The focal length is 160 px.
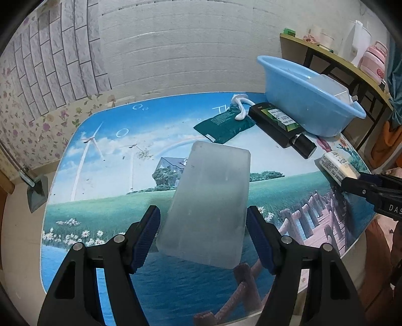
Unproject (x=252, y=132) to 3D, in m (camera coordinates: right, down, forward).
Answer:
(0.075, -0.052, 0.217)

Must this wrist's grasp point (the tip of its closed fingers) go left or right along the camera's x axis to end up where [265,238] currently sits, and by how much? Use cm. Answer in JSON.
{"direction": "right", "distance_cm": 3.4}

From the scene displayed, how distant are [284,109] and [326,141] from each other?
0.108 meters

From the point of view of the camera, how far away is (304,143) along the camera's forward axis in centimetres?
18.1

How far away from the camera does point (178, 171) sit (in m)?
0.169

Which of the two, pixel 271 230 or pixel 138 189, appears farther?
pixel 138 189

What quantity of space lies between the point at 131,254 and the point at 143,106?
0.880 ft

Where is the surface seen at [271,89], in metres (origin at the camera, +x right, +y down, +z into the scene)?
(0.125, -0.141, 0.232)

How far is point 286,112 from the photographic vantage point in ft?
0.752

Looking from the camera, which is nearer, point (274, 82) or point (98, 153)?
point (98, 153)

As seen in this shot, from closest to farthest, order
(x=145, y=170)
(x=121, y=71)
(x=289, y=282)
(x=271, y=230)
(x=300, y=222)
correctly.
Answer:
(x=289, y=282), (x=271, y=230), (x=300, y=222), (x=145, y=170), (x=121, y=71)

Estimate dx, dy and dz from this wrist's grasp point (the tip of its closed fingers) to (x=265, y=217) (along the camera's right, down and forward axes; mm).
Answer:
(62, 14, 6)

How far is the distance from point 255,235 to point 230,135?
15.1cm

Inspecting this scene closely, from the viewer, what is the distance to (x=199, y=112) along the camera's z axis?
0.246 m

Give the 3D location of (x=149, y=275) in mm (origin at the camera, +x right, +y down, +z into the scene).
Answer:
(-44, 90, 101)

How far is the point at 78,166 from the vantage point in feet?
0.558

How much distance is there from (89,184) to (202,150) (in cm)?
14.5

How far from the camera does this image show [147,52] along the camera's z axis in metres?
0.503

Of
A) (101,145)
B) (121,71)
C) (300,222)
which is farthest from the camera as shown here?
(121,71)

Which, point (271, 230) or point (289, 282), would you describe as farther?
point (271, 230)

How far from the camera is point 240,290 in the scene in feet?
0.308

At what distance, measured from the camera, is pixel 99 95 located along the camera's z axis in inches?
22.86

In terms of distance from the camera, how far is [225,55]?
0.599 meters

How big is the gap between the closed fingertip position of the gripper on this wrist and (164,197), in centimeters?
4.1

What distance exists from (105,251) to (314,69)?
3.922 feet

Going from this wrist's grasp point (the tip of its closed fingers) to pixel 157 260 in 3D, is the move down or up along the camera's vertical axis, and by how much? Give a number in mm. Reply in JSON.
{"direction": "down", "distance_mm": 44}

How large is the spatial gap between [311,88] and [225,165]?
0.162 m
